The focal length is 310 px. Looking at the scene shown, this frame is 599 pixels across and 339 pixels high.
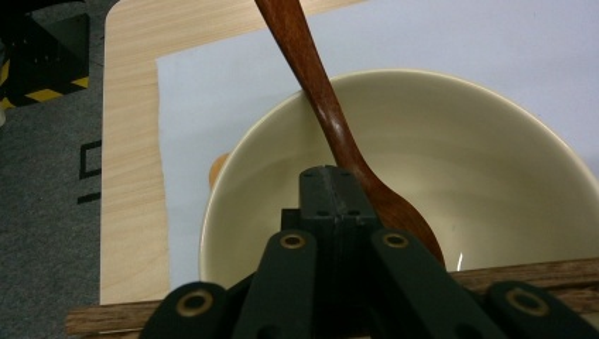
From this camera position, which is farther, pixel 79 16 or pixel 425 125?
pixel 79 16

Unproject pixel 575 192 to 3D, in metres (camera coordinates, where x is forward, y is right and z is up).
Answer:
(0.092, 0.084, -0.007)

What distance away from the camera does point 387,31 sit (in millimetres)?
200

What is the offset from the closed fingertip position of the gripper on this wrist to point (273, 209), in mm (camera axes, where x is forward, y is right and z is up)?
(17, -20, -9)

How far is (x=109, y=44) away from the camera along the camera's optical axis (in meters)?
0.254

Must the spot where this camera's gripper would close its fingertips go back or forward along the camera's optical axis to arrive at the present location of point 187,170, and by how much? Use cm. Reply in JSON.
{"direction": "forward", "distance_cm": 7.1}

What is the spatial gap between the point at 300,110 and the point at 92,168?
1.061 metres

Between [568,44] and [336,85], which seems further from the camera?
[568,44]

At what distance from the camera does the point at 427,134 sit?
0.126 meters

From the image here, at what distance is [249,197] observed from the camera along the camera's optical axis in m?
0.116

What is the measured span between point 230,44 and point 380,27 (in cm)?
10.3

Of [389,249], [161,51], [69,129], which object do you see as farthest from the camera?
[69,129]

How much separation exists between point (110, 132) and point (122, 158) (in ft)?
0.085

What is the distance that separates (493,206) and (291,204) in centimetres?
8.1

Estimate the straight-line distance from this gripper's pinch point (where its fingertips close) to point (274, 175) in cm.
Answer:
2.3

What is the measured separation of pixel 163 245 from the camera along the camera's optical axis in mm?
190

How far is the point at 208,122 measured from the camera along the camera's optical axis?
194 mm

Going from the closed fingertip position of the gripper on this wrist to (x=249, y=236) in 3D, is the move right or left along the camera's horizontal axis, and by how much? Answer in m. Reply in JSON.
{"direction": "left", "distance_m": 0.029}

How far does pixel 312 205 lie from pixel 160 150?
0.143 meters

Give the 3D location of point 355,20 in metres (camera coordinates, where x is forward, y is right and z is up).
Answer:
(0.207, 0.038, 0.102)

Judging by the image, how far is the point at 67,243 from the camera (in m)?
0.878

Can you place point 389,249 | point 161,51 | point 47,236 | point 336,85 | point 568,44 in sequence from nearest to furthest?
1. point 389,249
2. point 336,85
3. point 568,44
4. point 161,51
5. point 47,236

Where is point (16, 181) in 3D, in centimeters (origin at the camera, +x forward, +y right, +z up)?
(97.0, -90.2, -3.6)

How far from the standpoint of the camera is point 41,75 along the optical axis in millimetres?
1089

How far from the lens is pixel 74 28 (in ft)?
3.780

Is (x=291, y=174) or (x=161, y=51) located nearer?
(x=291, y=174)

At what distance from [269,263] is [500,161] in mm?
97
